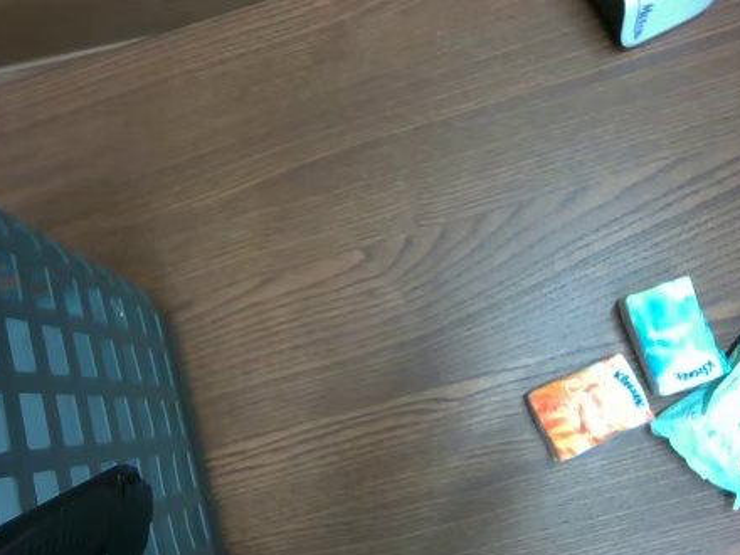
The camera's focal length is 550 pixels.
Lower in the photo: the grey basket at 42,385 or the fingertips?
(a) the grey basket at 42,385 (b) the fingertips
b
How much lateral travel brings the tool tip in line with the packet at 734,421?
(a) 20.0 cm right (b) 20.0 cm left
a
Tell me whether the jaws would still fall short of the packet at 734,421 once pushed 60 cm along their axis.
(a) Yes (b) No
b
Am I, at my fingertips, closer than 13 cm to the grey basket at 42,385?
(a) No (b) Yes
a
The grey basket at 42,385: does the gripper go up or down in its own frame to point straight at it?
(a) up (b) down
b
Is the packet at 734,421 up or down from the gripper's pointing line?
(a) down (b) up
a
